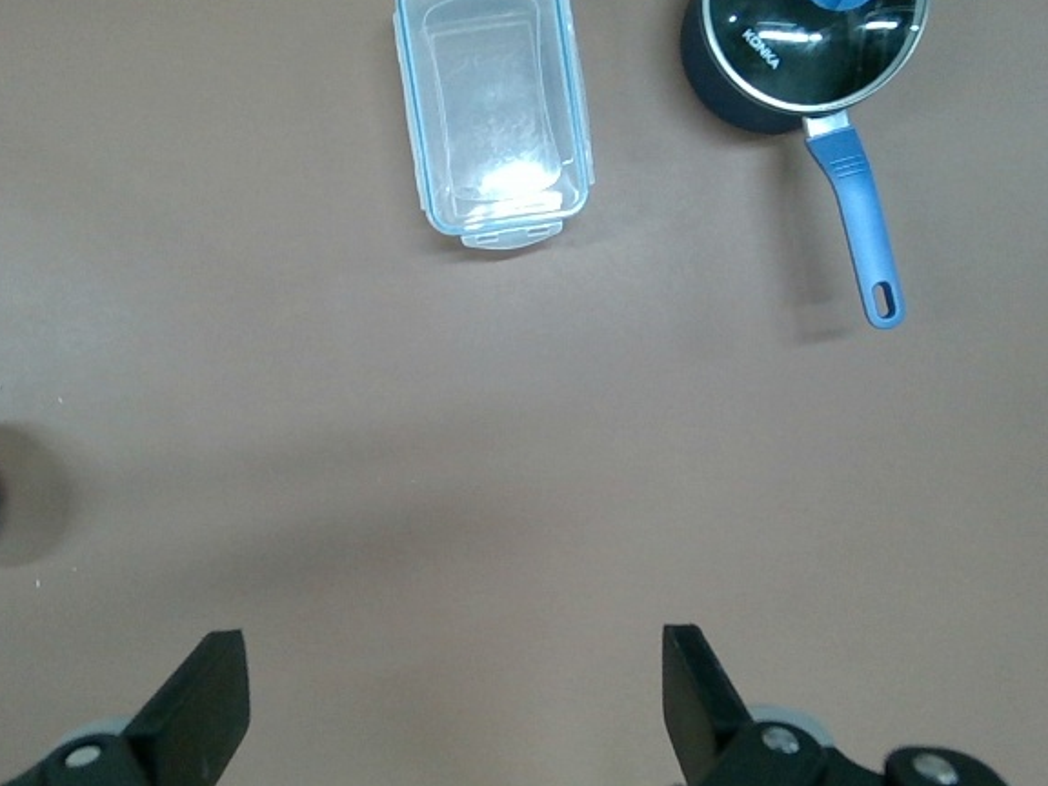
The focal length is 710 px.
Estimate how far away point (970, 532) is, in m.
0.65
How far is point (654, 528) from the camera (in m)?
0.65
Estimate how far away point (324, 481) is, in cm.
64.7
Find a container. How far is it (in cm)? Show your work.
Location: (488, 53)
Edges: (409, 117), (583, 92)
Apparent size = √((583 - 409)² + (117 - 92)²) = 176 px
Physical size ≈ 14.2 cm
Depth = focal length × physical size / apparent size = 710 × 14.2 / 176 = 57.3 cm
